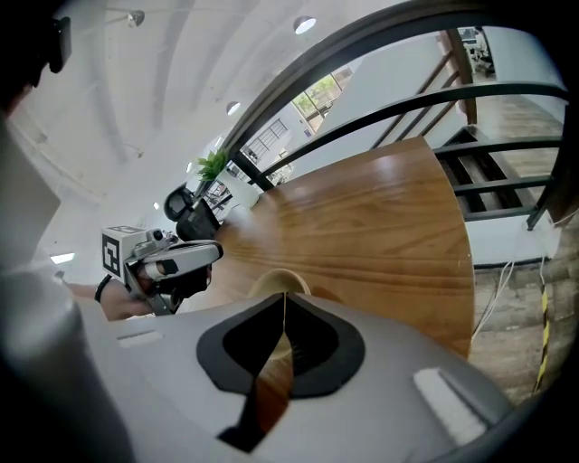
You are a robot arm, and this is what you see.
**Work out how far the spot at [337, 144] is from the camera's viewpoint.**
Approximately 1.758m.

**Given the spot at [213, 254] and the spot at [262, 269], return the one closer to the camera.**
The spot at [213, 254] is nearer.

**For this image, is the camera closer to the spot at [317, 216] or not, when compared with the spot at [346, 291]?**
no

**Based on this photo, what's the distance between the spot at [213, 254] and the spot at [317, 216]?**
0.219m

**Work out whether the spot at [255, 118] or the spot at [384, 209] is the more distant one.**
The spot at [255, 118] is farther.

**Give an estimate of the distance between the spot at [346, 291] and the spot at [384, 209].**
About 0.142m.

